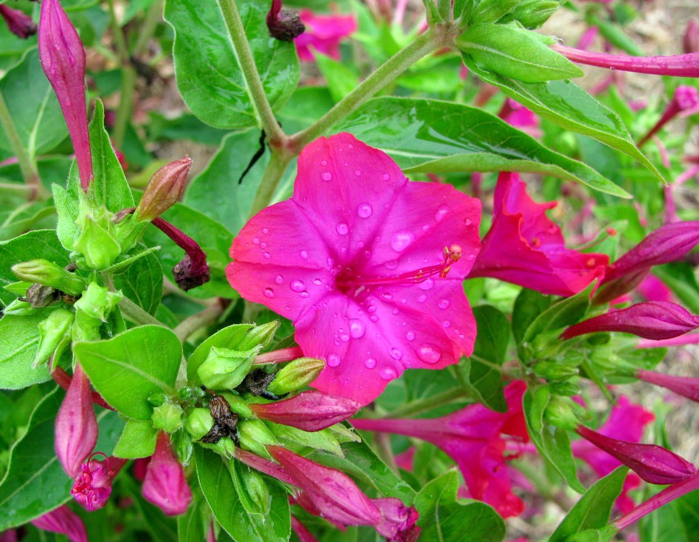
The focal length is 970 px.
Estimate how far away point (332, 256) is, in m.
0.191
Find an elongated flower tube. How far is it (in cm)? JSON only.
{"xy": [75, 424], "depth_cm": 15.1}
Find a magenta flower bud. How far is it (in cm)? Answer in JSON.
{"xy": [329, 490], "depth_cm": 16.0}
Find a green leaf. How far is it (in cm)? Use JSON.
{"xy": [459, 141], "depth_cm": 19.7}
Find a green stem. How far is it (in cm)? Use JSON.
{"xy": [371, 86], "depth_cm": 18.6}
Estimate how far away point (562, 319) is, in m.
0.205
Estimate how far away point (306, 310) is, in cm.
17.7
